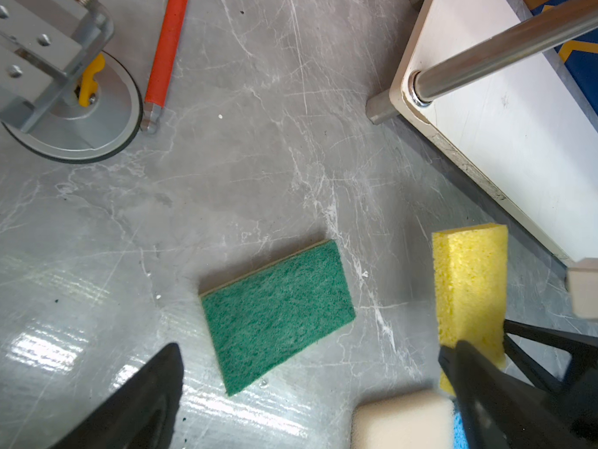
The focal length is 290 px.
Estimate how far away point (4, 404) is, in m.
0.164
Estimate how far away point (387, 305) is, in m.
0.295
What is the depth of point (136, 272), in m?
0.198
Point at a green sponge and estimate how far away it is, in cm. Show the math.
Pixel: (272, 312)
Edges: (213, 346), (347, 287)
Apparent size = sqrt((347 - 213)^2 + (346 - 287)^2) = 146 px
Real size: about 11.0 cm
Distance from the camera = focal length * real size / apparent size = 290 * 11.0 / 146 = 21.8 cm
